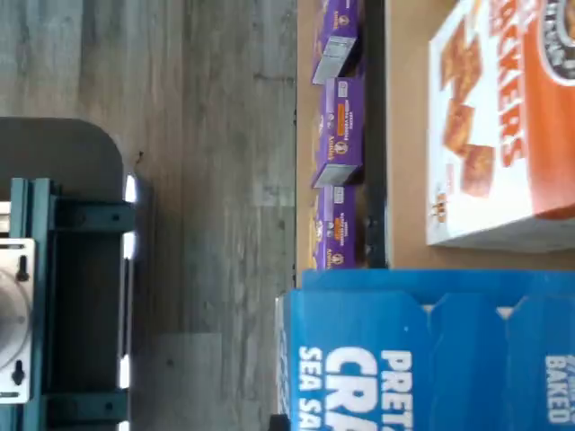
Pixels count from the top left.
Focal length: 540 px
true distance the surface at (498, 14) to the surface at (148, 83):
92.6 centimeters
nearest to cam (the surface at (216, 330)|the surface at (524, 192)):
The surface at (524, 192)
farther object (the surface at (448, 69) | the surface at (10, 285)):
The surface at (10, 285)
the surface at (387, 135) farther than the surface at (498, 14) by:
10.7 centimeters
